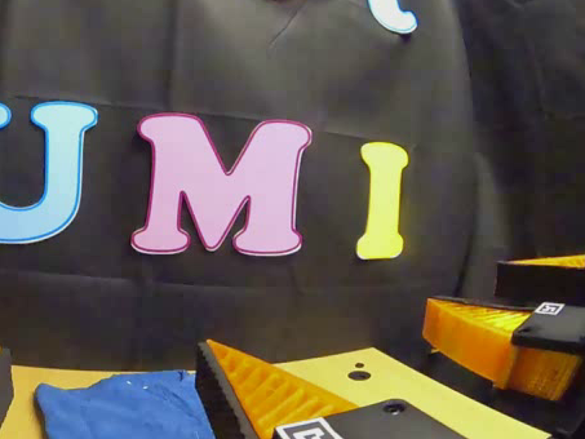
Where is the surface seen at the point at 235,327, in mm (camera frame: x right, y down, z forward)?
(-111, 273, 901)

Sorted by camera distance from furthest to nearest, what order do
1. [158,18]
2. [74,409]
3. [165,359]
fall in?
1. [165,359]
2. [158,18]
3. [74,409]

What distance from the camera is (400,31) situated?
98.9cm

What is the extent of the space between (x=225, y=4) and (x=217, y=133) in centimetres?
32.0

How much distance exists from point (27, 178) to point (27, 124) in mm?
120

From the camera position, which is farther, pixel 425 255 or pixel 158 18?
pixel 425 255

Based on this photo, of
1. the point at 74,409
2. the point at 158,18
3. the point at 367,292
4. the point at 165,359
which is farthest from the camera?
the point at 367,292

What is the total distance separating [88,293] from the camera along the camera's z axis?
741mm

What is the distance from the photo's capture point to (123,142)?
0.714 metres

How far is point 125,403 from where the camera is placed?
58.4 centimetres

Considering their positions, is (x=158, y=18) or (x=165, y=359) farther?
(x=165, y=359)

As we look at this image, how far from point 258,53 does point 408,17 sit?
1.687 ft

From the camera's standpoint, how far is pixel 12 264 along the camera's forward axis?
0.660m

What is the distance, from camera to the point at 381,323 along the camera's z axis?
3.601ft

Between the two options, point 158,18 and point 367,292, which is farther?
point 367,292

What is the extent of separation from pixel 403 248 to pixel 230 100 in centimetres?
61.7

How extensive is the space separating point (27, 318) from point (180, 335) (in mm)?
330

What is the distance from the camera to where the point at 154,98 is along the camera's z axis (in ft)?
2.384

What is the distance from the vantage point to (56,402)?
537mm

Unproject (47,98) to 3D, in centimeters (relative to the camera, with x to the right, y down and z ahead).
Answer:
(-44.2, -25.8, 63.2)

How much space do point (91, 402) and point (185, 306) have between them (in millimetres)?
320

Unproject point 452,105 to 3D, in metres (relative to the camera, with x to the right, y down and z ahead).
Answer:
(0.493, -0.329, 1.090)

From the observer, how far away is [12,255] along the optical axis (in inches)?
25.86
